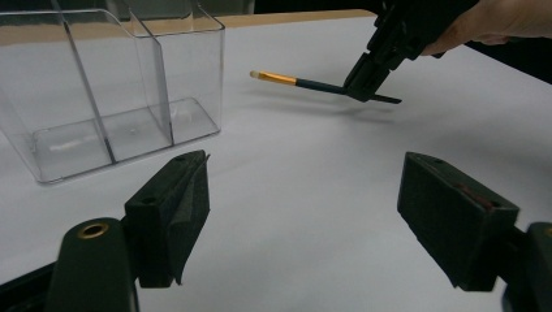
Distance, the gold ferrule at (280, 78) to pixel (496, 248)?
8.8 inches.

Distance, pixel (396, 216) to pixel (91, 18)?
8.5 inches.

Distance, pixel (137, 27) to pixel (396, 159)?
8.9 inches.

Distance, pixel (527, 173) to pixel (518, 112)?
5.2 inches.

Would you say pixel (527, 173) lies more than 25 inches from where the camera is? Write 1 for yes and 0 for no.
0

